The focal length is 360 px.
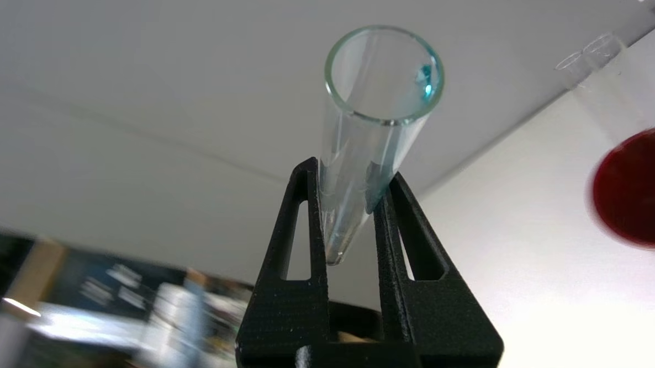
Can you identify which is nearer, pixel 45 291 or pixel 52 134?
pixel 52 134

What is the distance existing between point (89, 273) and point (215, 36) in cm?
175.8

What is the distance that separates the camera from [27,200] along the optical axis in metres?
0.602

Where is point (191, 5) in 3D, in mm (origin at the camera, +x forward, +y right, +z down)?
(334, -131, -171)

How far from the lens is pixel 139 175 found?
54.0cm

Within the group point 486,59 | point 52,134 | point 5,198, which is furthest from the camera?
point 5,198

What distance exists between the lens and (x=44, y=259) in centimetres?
161.4

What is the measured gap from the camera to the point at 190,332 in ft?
5.237

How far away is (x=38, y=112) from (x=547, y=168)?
0.616 metres

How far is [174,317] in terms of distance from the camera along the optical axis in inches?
62.78

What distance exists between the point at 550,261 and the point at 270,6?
0.372 metres

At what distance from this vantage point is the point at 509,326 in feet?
1.241

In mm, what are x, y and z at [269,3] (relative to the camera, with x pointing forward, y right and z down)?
(334, -55, -172)

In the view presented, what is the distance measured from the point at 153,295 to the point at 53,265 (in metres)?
0.478

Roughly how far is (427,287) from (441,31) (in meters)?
0.340

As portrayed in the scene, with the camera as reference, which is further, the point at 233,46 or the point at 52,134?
the point at 52,134

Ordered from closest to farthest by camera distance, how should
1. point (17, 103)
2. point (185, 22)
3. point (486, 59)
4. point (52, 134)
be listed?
point (185, 22)
point (486, 59)
point (17, 103)
point (52, 134)

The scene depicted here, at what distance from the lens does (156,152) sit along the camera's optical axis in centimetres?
49.7

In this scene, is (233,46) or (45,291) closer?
(233,46)

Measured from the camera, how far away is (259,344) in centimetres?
6.8

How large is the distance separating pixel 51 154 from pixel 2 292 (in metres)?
1.562

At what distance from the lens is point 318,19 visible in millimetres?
347

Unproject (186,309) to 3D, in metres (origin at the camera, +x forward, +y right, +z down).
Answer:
(1.622, -0.652, 0.581)
